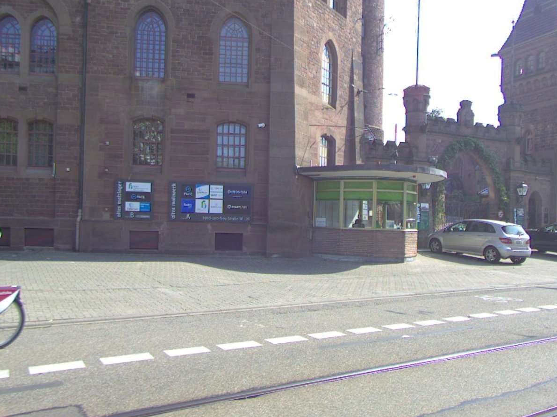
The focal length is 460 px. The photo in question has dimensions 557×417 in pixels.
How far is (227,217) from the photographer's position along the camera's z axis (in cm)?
1647

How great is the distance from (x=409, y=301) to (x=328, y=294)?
1693 millimetres

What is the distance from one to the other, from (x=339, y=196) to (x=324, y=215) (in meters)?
1.73

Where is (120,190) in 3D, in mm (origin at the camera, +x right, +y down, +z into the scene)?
(-5546, -596, 15868)

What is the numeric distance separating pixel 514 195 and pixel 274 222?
15706 mm

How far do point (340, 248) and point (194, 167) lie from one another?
19.4 ft

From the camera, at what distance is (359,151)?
2096cm

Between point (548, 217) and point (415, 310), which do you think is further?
point (548, 217)

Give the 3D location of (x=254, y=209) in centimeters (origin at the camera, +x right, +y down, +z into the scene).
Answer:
(-89, 5, 1661)

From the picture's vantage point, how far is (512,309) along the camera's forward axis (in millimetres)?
8422

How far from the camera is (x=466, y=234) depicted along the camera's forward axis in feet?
62.9

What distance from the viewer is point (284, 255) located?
1600 cm

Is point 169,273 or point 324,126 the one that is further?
point 324,126

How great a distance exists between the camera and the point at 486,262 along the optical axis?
17187 mm

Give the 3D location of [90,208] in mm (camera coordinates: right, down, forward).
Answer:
(-6567, -5, 15806)

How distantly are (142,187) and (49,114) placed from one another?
4.09 meters

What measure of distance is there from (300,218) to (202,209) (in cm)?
358

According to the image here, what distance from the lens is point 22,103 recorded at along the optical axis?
15.8 m

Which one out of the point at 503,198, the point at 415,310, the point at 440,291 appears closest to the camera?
the point at 415,310

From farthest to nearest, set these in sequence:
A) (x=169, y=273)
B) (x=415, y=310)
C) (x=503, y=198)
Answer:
(x=503, y=198), (x=169, y=273), (x=415, y=310)

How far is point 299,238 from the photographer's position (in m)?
16.6

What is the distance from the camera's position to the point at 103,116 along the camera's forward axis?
1587 cm
